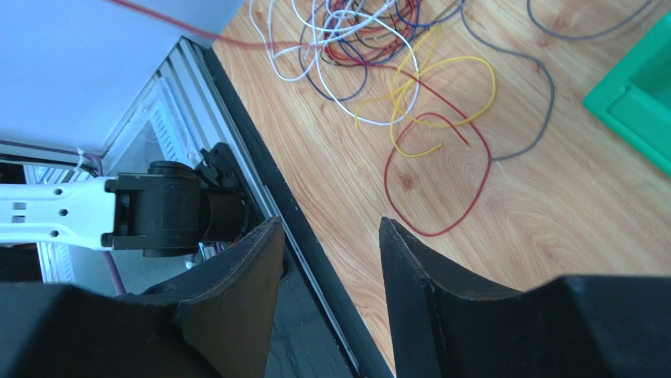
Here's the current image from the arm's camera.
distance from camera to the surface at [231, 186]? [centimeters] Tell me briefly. The surface at [231, 186] appears at a camera distance of 42.1 centimeters.
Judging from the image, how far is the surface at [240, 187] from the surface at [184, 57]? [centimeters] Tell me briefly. The distance from the surface at [240, 187] to the surface at [184, 57] is 26.2 centimeters.
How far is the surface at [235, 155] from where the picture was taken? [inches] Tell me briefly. Relative to the camera, the surface at [235, 155] sits at a depth of 17.4 inches.
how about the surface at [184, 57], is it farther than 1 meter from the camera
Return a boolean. false
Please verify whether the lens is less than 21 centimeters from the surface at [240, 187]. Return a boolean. false
